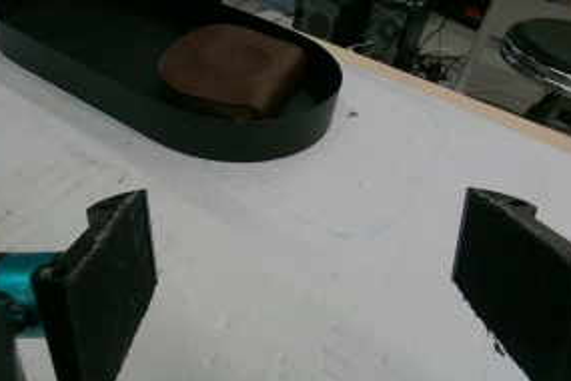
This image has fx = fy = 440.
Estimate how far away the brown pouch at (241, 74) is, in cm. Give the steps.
True span ≈ 9.2 cm
Endpoints: (163, 54), (293, 87)
Apparent span = √((293 - 163)² + (87 - 54)²) = 134 px
Depth = focal length · true span / apparent span = 440 · 9.2 / 134 = 30.2 cm
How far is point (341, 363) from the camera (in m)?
0.182
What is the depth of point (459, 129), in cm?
33.2
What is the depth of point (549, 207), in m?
0.277
